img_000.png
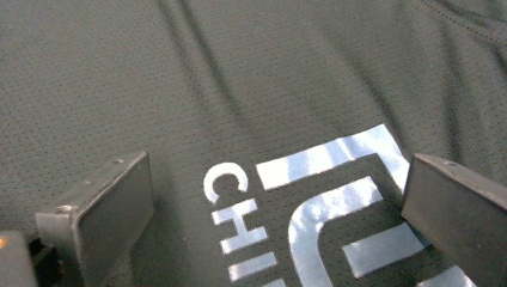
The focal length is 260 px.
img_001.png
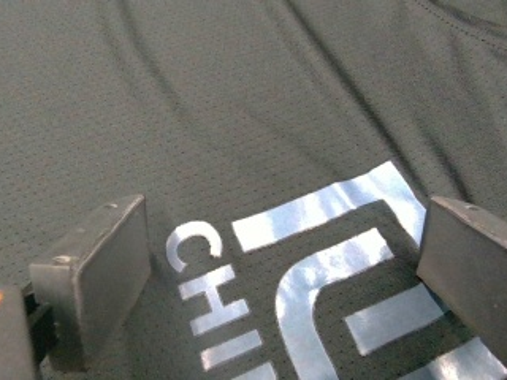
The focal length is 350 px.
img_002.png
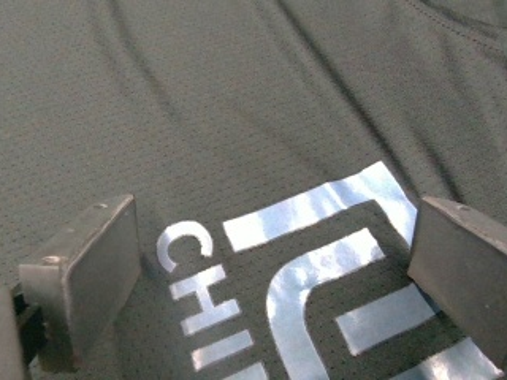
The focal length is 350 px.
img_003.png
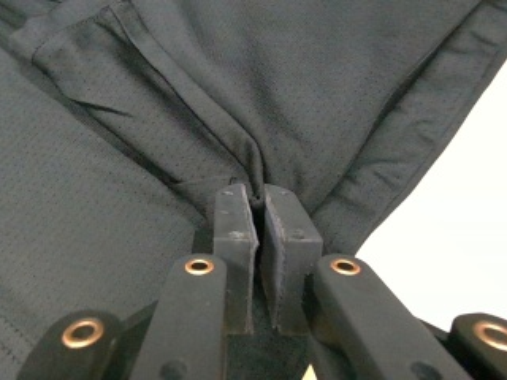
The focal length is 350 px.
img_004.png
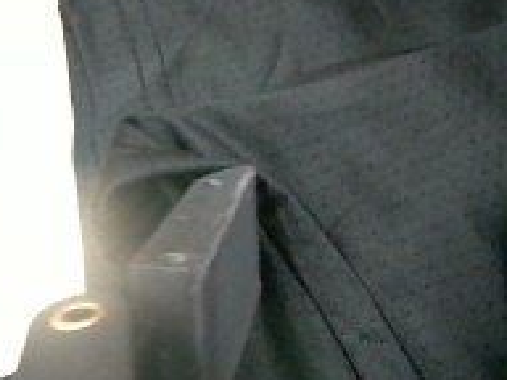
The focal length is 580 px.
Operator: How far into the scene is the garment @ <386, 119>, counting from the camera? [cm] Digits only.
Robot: 11.7
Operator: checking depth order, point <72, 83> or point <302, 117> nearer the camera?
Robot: point <302, 117>
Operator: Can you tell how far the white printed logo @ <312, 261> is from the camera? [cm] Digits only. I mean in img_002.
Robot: 10.0
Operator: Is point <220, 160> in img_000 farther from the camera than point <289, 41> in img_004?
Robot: no
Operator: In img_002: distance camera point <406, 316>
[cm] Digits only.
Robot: 9.4
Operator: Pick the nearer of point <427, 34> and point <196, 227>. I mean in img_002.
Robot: point <196, 227>
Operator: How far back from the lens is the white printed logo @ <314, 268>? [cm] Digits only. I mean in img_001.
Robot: 9.9
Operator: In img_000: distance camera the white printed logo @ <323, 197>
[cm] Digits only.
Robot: 9.5
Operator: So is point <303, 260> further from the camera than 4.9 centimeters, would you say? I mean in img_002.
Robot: yes
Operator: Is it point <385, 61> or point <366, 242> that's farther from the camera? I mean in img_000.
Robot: point <385, 61>
